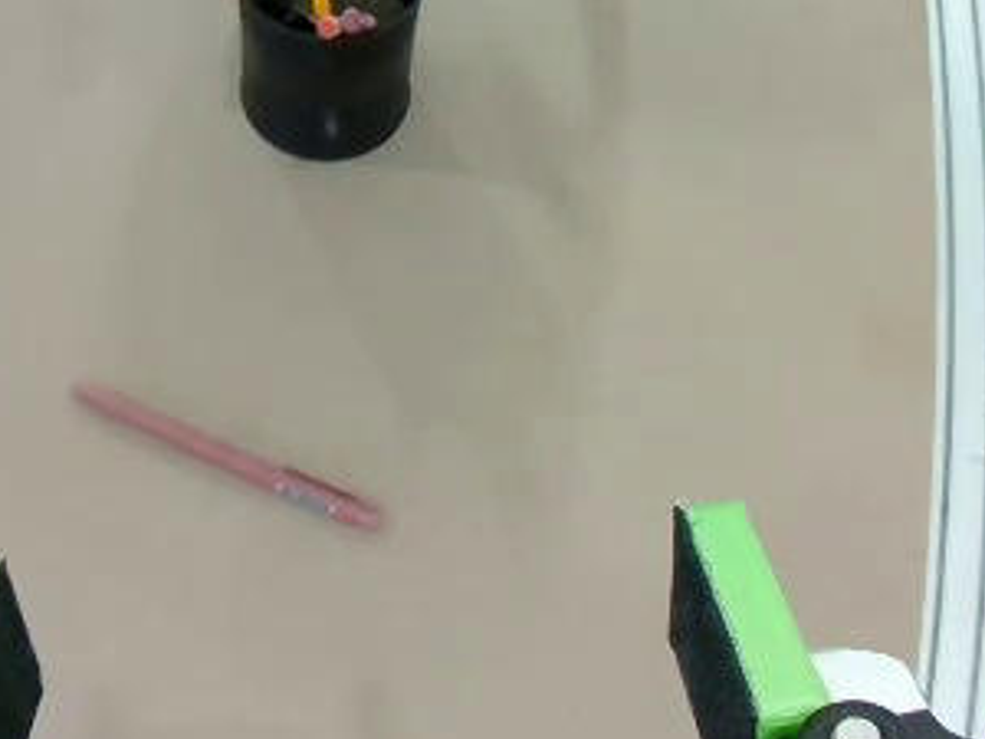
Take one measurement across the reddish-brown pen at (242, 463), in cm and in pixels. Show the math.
Real size ≈ 14.3 cm
Edges: (74, 391), (382, 524)
Size in pixels = √((382 − 74)² + (524 − 391)²) = 335 px
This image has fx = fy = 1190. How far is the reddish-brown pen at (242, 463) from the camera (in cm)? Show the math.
Depth = focal length × real size / size in pixels = 1190 × 14.3 / 335 = 50.8 cm
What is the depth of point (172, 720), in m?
0.45
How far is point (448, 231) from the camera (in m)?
0.55
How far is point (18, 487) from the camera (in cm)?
48.7
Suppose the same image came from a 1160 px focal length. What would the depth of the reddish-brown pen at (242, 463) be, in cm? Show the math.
Depth = focal length × real size / size in pixels = 1160 × 14.3 / 335 = 49.5 cm
